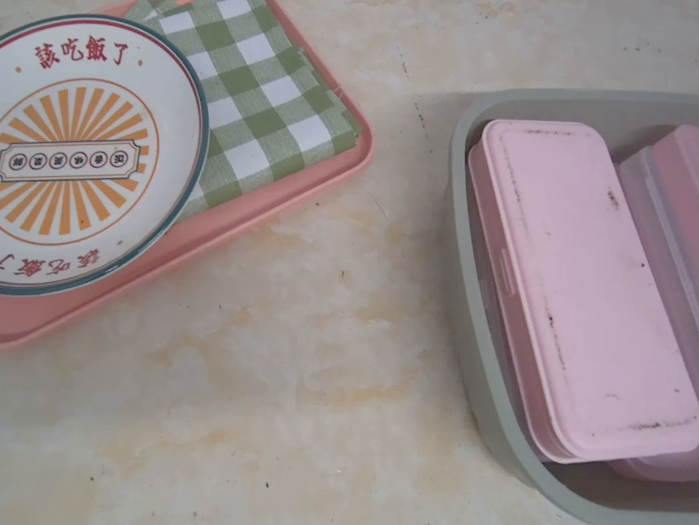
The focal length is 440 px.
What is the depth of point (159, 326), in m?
0.28
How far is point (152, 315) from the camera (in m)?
0.28
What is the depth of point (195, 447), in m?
0.26
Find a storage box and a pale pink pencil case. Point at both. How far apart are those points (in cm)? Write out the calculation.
Storage box: pixel (469, 290), depth ≈ 24.0 cm
Pale pink pencil case: pixel (586, 290), depth ≈ 25.4 cm
Difference in the image plane ≈ 7.2 cm
Depth difference = 25.4 - 24.0 = 1.4 cm
Distance = sqrt(difference in the image plane^2 + depth difference^2) = sqrt(7.2^2 + 1.4^2) = 7.3 cm
